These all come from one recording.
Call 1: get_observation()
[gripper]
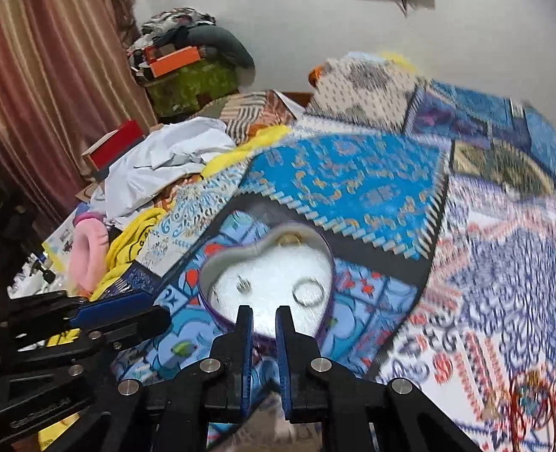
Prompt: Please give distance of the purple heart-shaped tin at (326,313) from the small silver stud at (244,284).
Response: 0.060 meters.

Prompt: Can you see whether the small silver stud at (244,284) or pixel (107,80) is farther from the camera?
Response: Pixel (107,80).

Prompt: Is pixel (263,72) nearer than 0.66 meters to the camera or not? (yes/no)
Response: No.

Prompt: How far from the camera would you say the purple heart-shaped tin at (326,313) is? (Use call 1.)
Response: 0.157 meters.

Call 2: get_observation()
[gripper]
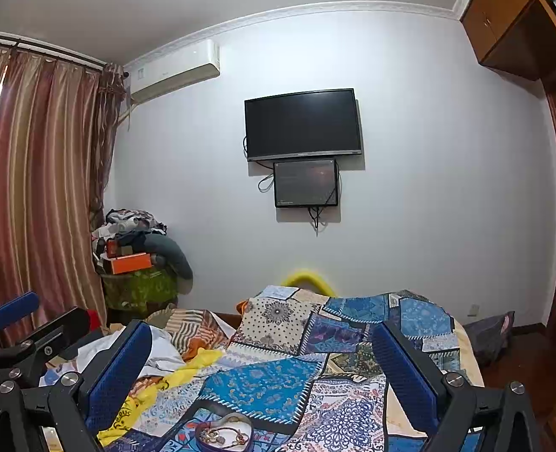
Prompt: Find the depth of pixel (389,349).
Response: 0.096 meters.

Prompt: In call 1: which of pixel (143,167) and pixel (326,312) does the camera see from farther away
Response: Pixel (143,167).

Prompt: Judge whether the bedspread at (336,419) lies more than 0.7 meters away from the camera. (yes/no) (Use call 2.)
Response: No.

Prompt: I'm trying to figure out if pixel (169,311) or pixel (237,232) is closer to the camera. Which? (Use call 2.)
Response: Pixel (169,311).

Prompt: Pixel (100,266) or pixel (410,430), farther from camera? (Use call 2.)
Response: Pixel (100,266).

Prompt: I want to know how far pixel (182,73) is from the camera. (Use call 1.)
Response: 1.222 meters.

